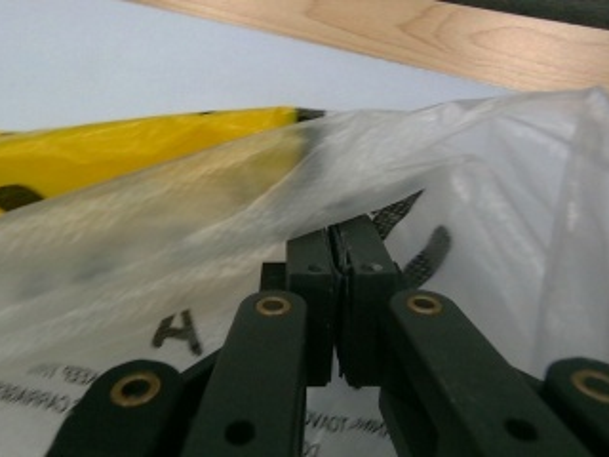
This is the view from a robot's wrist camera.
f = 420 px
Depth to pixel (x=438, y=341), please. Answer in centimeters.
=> roughly 6.3 cm
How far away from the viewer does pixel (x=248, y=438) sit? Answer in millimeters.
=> roughly 49 mm
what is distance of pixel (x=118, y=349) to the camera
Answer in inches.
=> roughly 3.7 in
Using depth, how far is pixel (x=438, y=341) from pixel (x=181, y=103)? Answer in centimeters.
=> roughly 12.6 cm
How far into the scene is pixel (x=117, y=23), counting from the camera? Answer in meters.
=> roughly 0.175 m
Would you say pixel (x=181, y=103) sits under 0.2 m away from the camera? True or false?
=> true
